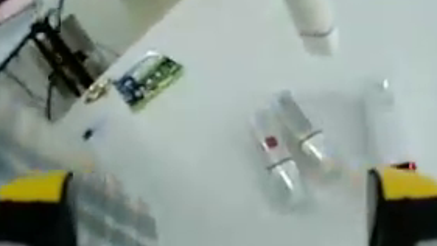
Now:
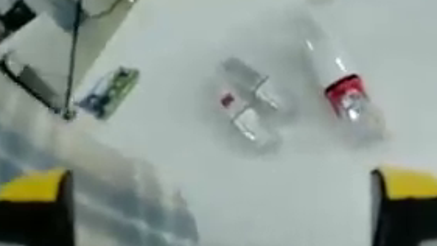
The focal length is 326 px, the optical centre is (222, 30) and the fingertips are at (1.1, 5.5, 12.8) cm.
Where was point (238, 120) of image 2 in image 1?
[278, 169]
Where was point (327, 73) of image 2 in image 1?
[384, 153]
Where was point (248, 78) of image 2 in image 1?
[298, 124]
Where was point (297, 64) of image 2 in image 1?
[352, 121]
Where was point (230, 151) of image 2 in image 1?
[260, 197]
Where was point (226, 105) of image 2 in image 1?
[269, 146]
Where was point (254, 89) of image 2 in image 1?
[302, 139]
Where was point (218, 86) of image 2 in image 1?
[264, 120]
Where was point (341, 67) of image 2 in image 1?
[400, 150]
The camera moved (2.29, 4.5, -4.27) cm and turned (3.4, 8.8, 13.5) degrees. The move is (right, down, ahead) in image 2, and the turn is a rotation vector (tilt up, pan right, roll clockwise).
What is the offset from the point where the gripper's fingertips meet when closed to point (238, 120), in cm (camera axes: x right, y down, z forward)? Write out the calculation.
In image 1: (278, 169)
Lens distortion: too large to triangulate
Estimated depth ≈ 32.2 cm
Right of the camera ≈ 1.6 cm
Down from the camera ≈ 9.2 cm
From the fingertips = (right, down, depth) - fingertips = (1.6, 9.2, 32.2) - (1.1, 5.5, 12.8) = (0.5, 3.7, 19.4) cm
Between the fingers? no
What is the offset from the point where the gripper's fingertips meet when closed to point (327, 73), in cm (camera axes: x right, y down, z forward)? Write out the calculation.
In image 1: (384, 153)
Lens distortion: too large to triangulate
Estimated depth ≈ 28.8 cm
Right of the camera ≈ 9.6 cm
Down from the camera ≈ 4.0 cm
From the fingertips = (right, down, depth) - fingertips = (9.6, 4.0, 28.8) - (1.1, 5.5, 12.8) = (8.5, -1.5, 16.0) cm
Between the fingers? no
